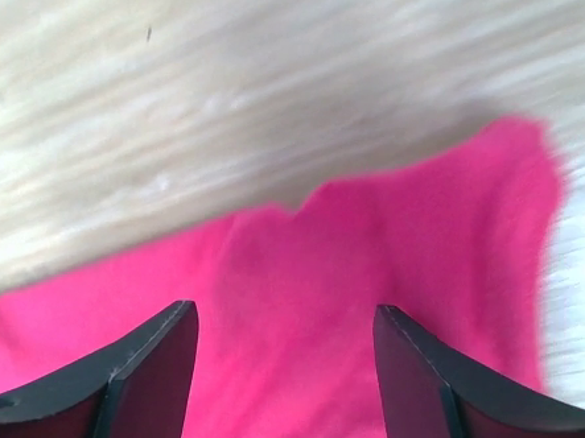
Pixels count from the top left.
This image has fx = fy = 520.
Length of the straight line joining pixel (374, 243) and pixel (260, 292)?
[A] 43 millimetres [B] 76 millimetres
A
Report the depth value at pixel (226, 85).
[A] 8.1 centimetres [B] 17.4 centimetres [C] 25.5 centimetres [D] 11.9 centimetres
B
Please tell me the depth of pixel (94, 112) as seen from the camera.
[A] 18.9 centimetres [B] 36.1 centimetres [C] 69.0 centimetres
A
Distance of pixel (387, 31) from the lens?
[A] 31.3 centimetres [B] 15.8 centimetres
B
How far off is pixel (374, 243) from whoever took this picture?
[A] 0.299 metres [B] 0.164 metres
B
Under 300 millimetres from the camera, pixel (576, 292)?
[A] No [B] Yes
B
